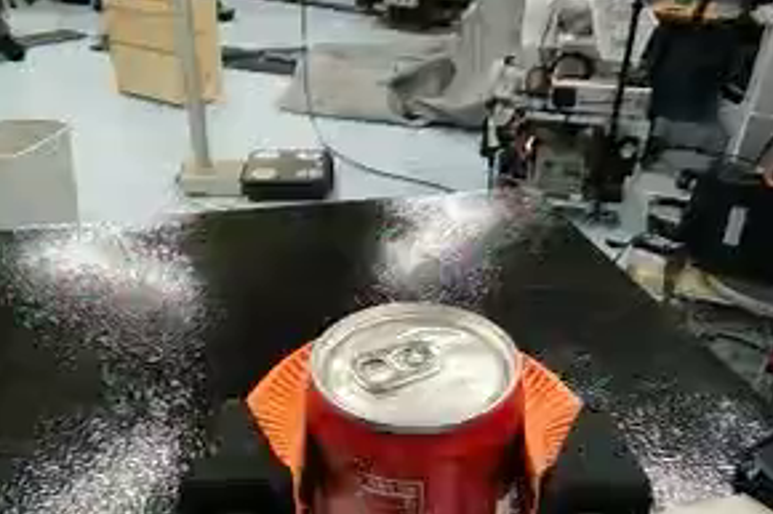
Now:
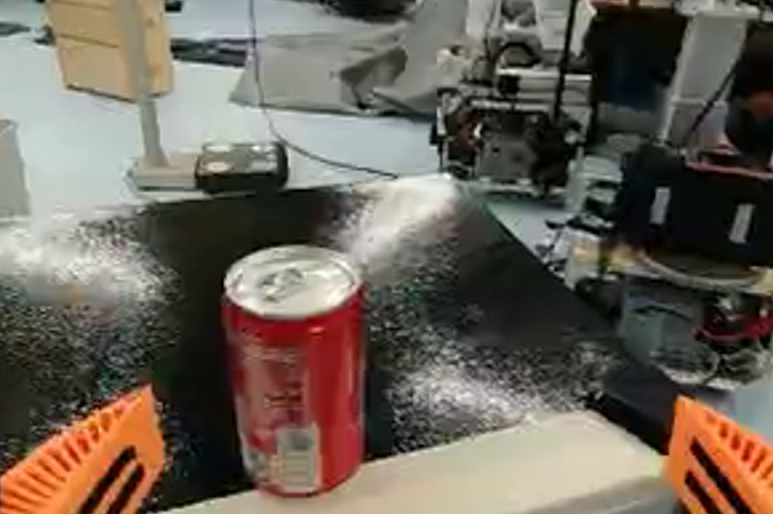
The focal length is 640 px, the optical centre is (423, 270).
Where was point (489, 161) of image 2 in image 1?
[540, 174]
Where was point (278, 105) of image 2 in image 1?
[325, 113]
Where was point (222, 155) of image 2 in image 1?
[269, 162]
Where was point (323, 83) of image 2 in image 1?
[371, 93]
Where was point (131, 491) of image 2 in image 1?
moved
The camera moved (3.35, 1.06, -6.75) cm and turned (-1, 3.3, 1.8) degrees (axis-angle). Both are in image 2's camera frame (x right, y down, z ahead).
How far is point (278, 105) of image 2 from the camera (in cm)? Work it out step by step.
In image 1: (325, 113)
Lens distortion: small
Without the rotation = (325, 113) rotated by (1, -3.3, -1.8) degrees = (281, 103)
Shift in x = 281 - 278 = 3 px, too small to triangulate
Depth by eye ~ 339.4 cm
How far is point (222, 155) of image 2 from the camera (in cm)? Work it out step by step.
In image 1: (269, 162)
Lens distortion: small
Without the rotation = (269, 162) rotated by (1, -3.3, -1.8) degrees = (225, 154)
Shift in x = 225 - 222 = 3 px, too small to triangulate
Depth by eye ~ 258.5 cm
